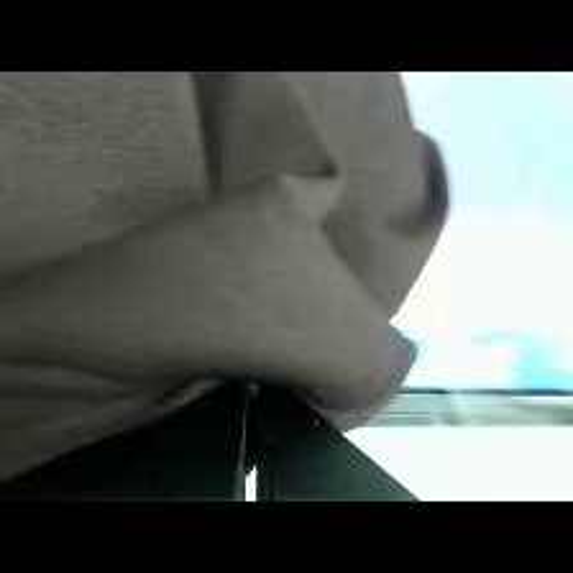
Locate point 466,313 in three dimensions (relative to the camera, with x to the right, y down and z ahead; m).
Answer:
(0.130, -0.003, 0.349)

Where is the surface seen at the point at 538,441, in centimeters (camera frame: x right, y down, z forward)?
(19.2, 8.2, 39.0)

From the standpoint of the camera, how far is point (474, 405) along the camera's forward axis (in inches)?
14.59

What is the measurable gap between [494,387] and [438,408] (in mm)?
39

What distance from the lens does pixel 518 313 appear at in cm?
35.5

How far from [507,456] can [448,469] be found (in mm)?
42

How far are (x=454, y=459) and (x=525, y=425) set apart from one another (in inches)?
2.03

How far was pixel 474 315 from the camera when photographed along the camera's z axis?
0.351m

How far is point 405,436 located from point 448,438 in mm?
31

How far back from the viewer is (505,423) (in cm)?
38.0

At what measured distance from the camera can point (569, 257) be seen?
34.8cm

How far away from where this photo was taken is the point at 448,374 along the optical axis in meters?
0.360

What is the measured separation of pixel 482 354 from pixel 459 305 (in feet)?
0.121

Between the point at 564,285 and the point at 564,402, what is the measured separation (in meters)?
0.083

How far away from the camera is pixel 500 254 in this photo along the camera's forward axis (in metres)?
0.342

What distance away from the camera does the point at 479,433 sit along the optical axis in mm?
379

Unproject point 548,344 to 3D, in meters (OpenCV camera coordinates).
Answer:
(0.187, 0.016, 0.366)

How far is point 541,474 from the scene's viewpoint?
401 millimetres
